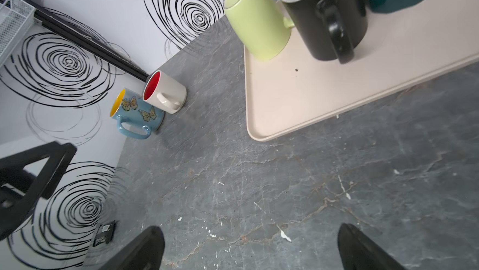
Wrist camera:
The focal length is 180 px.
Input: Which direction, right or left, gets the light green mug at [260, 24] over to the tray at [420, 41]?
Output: Right.
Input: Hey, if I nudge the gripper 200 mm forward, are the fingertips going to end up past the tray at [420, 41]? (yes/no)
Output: Yes.
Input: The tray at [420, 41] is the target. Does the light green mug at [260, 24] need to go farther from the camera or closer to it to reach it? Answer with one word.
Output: Closer.
